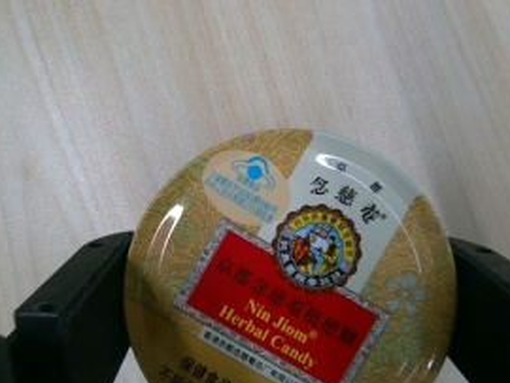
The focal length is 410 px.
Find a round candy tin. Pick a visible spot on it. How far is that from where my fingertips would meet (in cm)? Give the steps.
Where the fingertips would meet: at (273, 250), depth ~ 11.2 cm
Round candy tin: at (289, 278), depth ~ 7.4 cm
Ahead = object depth - fingertip depth = 7.4 - 11.2 = -3.8 cm
Right of the fingertips ~ 0.0 cm
Down from the fingertips ~ 0.3 cm
Straight-line distance = sqrt(ahead**2 + right**2 + down**2) = sqrt((-3.8)**2 + 0.0**2 + 0.3**2) = 3.8 cm
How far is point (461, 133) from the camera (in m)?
0.12
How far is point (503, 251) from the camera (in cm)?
12.3
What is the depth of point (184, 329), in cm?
7.4
